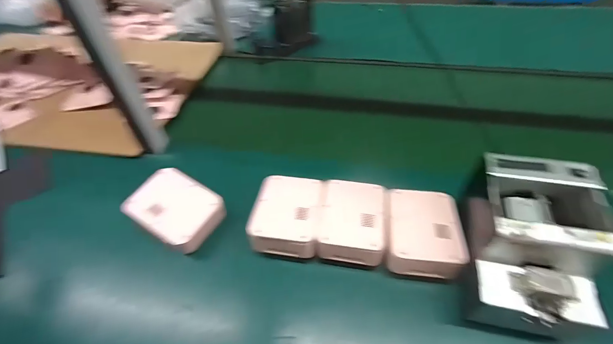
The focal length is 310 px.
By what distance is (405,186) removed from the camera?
60.6 cm

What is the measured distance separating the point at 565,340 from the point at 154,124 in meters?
0.756

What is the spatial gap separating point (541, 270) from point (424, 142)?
28.0cm

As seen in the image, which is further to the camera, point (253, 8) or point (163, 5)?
point (163, 5)

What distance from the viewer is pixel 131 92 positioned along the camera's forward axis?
21.90 inches

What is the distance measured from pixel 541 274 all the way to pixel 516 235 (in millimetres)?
74

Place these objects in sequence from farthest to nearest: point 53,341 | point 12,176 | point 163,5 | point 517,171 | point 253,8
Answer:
point 163,5 → point 253,8 → point 12,176 → point 53,341 → point 517,171

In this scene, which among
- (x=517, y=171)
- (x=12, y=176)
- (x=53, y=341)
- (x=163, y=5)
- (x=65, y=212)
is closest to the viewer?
(x=517, y=171)

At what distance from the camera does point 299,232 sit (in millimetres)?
452

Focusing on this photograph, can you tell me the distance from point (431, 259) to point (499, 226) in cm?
9.9

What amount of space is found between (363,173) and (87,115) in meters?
0.641

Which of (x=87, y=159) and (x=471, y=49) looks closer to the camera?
(x=87, y=159)

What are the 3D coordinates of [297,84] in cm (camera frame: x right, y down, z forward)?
(-2.7, -26.0, 91.4)

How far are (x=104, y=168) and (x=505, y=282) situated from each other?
714 mm

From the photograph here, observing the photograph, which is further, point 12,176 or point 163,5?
point 163,5

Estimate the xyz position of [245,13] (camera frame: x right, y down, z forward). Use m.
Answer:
(-0.196, -0.506, 0.986)

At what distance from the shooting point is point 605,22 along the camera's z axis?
0.959 m

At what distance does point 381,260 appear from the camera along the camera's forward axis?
450mm

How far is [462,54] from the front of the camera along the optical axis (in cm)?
110.5

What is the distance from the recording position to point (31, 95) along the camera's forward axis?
785mm

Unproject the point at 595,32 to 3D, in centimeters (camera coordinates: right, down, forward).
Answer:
(92.9, -44.9, 99.3)

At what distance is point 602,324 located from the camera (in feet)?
1.106

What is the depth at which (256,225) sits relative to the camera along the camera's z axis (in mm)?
458
